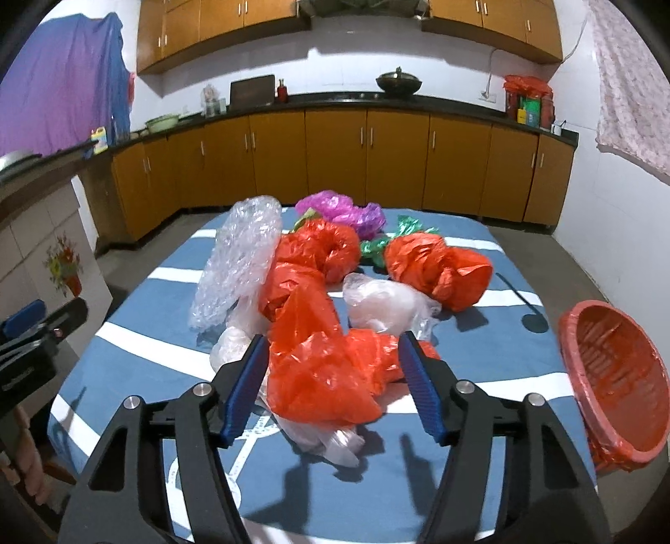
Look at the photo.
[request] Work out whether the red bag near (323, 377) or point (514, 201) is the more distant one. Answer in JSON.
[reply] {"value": "point (514, 201)"}
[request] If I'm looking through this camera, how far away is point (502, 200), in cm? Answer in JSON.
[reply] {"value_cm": 146}
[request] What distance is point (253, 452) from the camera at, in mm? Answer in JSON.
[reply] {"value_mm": 146}
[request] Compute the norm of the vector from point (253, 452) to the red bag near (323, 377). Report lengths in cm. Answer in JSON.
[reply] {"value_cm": 10}
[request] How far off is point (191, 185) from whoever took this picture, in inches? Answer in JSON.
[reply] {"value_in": 69}
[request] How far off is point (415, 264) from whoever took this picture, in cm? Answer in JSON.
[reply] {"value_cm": 24}
